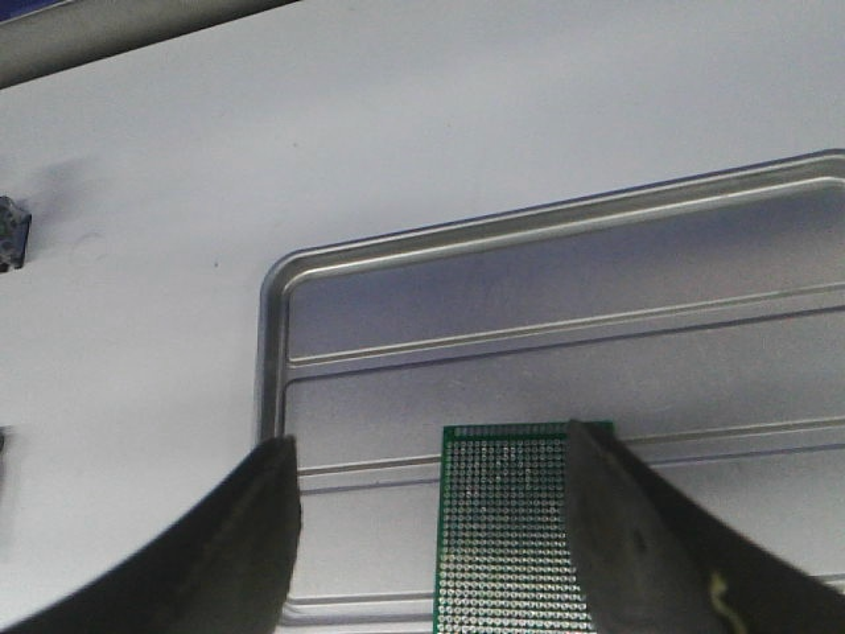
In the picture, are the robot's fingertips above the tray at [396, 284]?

no

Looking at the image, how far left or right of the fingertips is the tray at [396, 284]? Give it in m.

left by 0.011 m

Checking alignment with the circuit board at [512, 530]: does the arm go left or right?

right

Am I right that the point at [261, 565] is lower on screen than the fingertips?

yes

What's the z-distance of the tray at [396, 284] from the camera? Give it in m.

about 0.262 m

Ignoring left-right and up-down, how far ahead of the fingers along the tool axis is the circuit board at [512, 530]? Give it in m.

about 0.075 m

